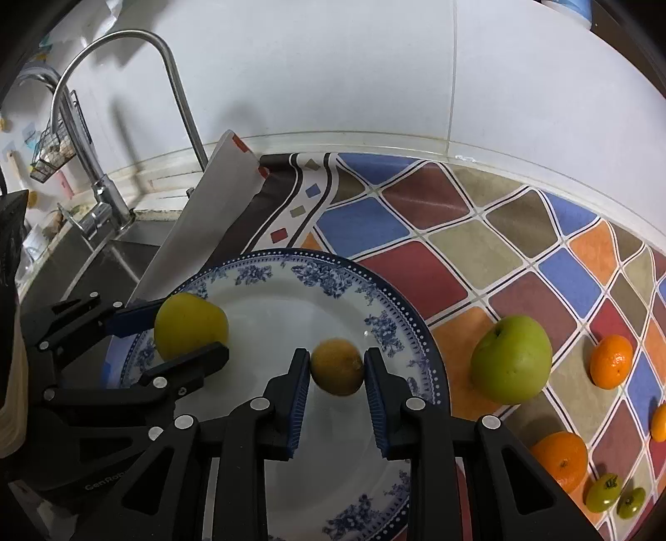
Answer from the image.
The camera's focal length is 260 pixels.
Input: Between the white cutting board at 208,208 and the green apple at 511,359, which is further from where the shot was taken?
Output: the white cutting board
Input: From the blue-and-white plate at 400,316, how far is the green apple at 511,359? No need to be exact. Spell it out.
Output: seven centimetres
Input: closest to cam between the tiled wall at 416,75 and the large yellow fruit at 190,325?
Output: the large yellow fruit
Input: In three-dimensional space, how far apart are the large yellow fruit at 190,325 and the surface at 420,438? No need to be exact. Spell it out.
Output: twelve centimetres
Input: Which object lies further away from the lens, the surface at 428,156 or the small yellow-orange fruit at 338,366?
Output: the surface at 428,156
